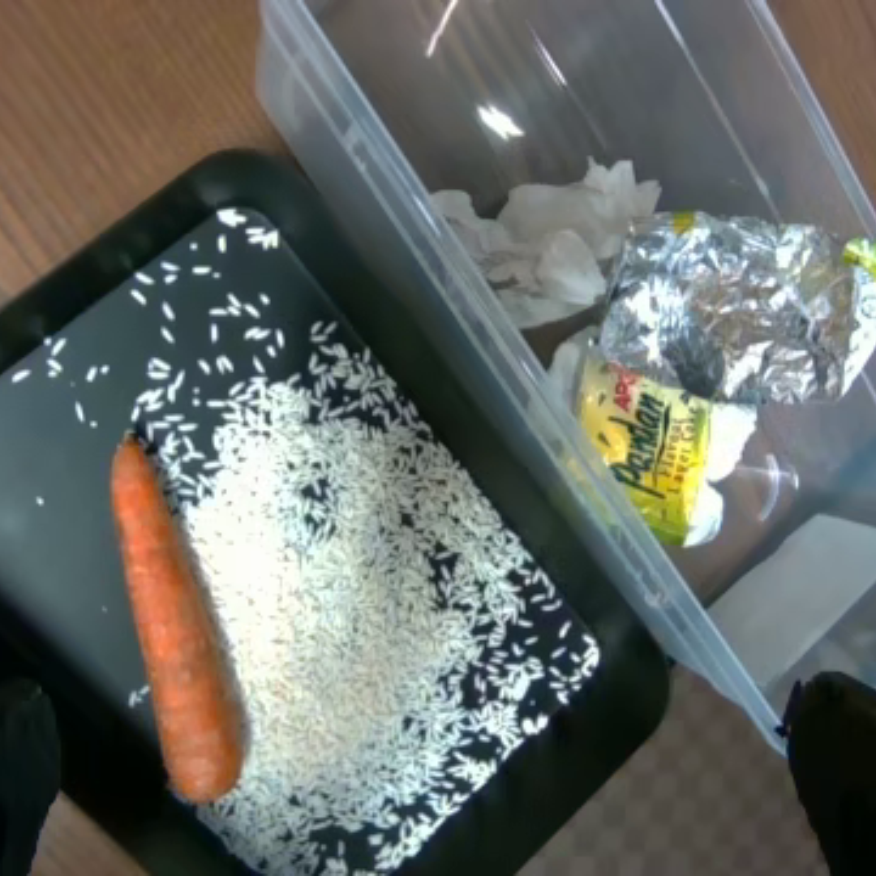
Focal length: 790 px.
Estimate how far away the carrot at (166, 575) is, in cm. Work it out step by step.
Real size: about 12.8 cm
Edge pixels: (138, 441), (214, 798)
Size in the image = sqrt((214 - 138)^2 + (798 - 441)^2) = 365 px
Distance from the camera = focal length * real size / size in the image = 790 * 12.8 / 365 = 27.7 cm
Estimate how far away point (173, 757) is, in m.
0.274
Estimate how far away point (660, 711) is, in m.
0.344
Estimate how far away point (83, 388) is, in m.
0.279
